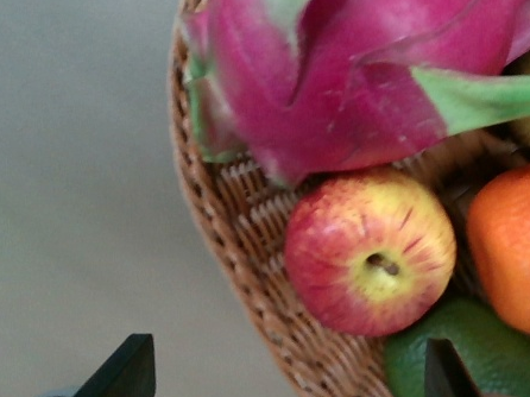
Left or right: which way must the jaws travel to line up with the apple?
right
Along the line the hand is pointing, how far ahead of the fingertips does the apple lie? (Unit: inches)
0.4
